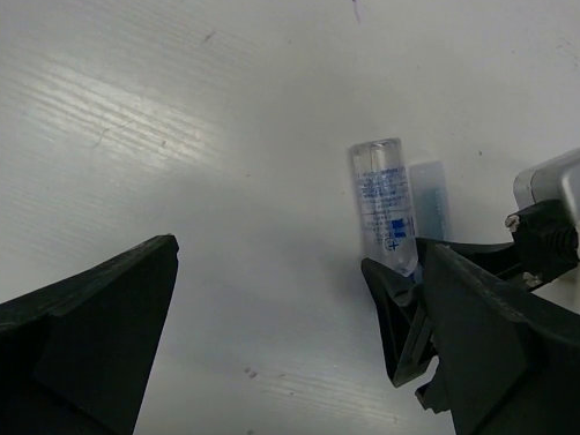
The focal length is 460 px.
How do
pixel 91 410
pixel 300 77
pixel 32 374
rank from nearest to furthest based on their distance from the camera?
pixel 32 374, pixel 91 410, pixel 300 77

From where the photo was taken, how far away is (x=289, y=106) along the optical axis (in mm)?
286

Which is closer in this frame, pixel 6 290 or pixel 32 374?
pixel 32 374

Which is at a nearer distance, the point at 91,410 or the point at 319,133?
the point at 91,410

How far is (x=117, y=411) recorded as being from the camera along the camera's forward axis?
0.371 feet

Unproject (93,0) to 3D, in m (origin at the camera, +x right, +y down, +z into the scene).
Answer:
(-0.110, -0.122, 0.254)

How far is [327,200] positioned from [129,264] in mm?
192

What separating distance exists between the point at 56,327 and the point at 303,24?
0.818 ft

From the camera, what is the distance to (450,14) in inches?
12.13

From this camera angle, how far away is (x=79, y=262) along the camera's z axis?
26.5 cm

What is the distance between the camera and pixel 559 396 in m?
0.064

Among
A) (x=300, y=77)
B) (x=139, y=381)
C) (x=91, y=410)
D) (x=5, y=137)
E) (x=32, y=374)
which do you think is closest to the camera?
(x=32, y=374)

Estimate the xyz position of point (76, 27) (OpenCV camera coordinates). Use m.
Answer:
(-0.119, -0.106, 0.254)

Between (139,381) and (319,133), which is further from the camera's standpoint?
(319,133)

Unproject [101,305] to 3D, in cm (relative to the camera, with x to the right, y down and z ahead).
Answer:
(-4.2, 1.9, 10.3)

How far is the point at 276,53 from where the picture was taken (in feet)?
0.923

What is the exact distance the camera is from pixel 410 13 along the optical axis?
301 millimetres

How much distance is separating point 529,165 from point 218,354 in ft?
0.866

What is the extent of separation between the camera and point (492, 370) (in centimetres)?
8.9

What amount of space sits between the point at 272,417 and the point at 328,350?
5.6cm

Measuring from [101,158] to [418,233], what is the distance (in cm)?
20.5

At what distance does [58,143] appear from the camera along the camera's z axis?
0.257 meters

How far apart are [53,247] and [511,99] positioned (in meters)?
0.322
